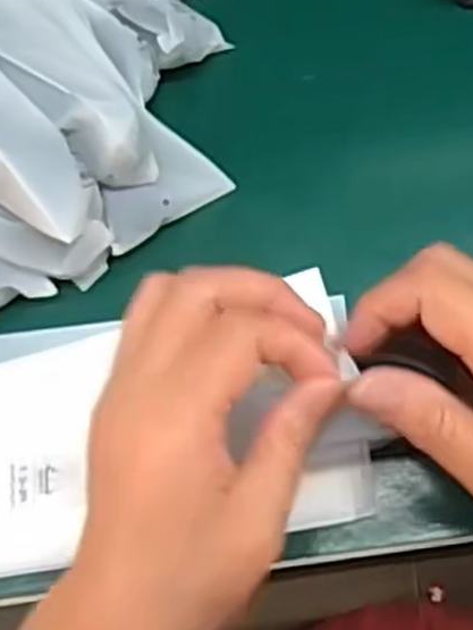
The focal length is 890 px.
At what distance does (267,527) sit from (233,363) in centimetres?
5.1

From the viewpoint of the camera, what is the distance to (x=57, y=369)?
41.9 centimetres

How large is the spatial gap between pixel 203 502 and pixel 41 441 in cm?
14.3

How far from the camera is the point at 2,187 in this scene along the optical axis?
0.361m

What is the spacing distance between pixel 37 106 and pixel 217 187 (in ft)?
0.303

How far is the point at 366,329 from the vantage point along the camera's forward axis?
0.303m

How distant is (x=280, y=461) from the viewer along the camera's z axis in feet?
0.967

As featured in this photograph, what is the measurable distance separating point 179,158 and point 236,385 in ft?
0.499

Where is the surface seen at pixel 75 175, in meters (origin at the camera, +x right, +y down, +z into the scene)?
(-0.066, -0.057, 0.365)

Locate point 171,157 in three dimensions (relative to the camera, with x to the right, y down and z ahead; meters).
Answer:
(-0.029, -0.072, 0.400)

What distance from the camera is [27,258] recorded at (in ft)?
1.289

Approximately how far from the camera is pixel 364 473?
37.2 centimetres

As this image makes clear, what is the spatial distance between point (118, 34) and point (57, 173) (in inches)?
3.51

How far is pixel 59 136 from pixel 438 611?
0.254 metres

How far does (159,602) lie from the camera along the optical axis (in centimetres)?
27.7

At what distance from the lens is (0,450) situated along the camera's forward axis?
39.9 cm

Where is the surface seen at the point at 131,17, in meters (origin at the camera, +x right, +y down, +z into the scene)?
(-0.050, -0.141, 0.412)

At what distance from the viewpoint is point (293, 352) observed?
29.8cm
